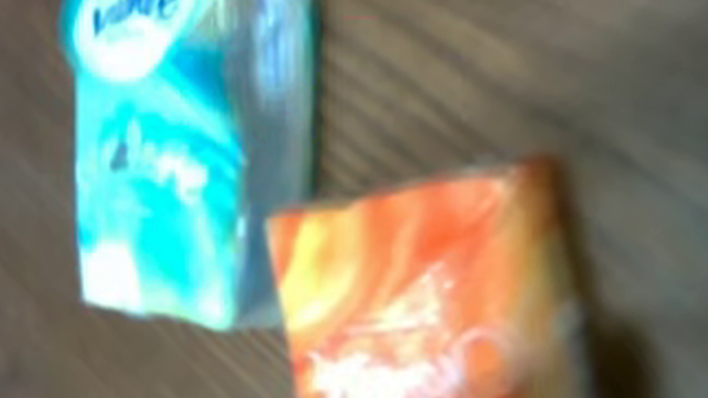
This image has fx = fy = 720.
ok so the surface at <330, 75> and the surface at <111, 322>, which one is further away from the camera in this shot
Format: JSON

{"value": "surface at <111, 322>"}

Can you estimate how far the surface at <330, 75> is from the surface at <399, 56>? (in cm) Format: JSON

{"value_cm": 1.8}

dist the surface at <60, 108> to the surface at <482, 141>? (in cm) Format: JSON

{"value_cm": 13.6}

How far into the scene is the surface at <704, 177>, counting from the camera? (in cm) Format: JSON

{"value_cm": 11.7}

please estimate depth for the surface at <482, 141>
(in cm) Format: JSON

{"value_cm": 14.2}

I'd like the distance from the camera to the surface at <399, 56>. (in cm) Format: JSON

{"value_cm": 15.3}

